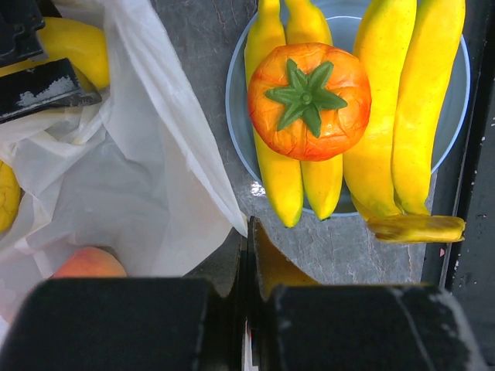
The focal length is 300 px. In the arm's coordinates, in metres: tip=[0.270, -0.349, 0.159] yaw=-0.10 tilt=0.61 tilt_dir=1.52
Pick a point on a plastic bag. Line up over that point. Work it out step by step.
Plastic bag: pixel (124, 174)
Going straight down, the gripper lands at: (255, 172)
Offset right in the picture: about -0.121 m
Offset up in the picture: about -0.004 m
Picture right, in the arm's axes = (cos(yaw), sin(yaw)) = (cos(-0.10), sin(-0.10)) = (0.995, -0.100)
Picture up, in the arm's axes = (-sin(yaw), cos(yaw)) = (0.100, 0.995)
Move = offset right * picture right + offset up * picture up = -0.121 * (0.995, -0.100) + (-0.004) * (0.100, 0.995) = (-0.121, 0.008) m
New position = tip + move = (0.270, -0.349) + (-0.121, 0.008) = (0.149, -0.341) m
Length of the move = sqrt((-0.121)^2 + 0.008^2) = 0.121 m
Lined up already (within 0.02 m)? 0.121 >= 0.02, so no
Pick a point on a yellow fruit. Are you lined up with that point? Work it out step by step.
Yellow fruit: pixel (425, 77)
Going straight down, the gripper lands at: (255, 172)
Offset right in the picture: about 0.120 m
Offset up in the picture: about 0.075 m
Picture right, in the arm's axes = (cos(yaw), sin(yaw)) = (cos(-0.10), sin(-0.10)) = (0.995, -0.100)
Picture up, in the arm's axes = (-sin(yaw), cos(yaw)) = (0.100, 0.995)
Move = offset right * picture right + offset up * picture up = 0.120 * (0.995, -0.100) + 0.075 * (0.100, 0.995) = (0.127, 0.063) m
New position = tip + move = (0.270, -0.349) + (0.127, 0.063) = (0.397, -0.286) m
Length of the move = sqrt(0.127^2 + 0.063^2) = 0.142 m
Lined up (within 0.02 m)? 0.142 >= 0.02, so no
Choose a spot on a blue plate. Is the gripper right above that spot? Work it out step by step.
Blue plate: pixel (344, 15)
Going straight down, the gripper lands at: (255, 172)
Offset right in the picture: about 0.074 m
Offset up in the picture: about 0.130 m
Picture right, in the arm's axes = (cos(yaw), sin(yaw)) = (cos(-0.10), sin(-0.10)) = (0.995, -0.100)
Picture up, in the arm's axes = (-sin(yaw), cos(yaw)) = (0.100, 0.995)
Move = offset right * picture right + offset up * picture up = 0.074 * (0.995, -0.100) + 0.130 * (0.100, 0.995) = (0.087, 0.122) m
New position = tip + move = (0.270, -0.349) + (0.087, 0.122) = (0.357, -0.227) m
Length of the move = sqrt(0.087^2 + 0.122^2) = 0.150 m
Lined up (within 0.02 m)? 0.150 >= 0.02, so no
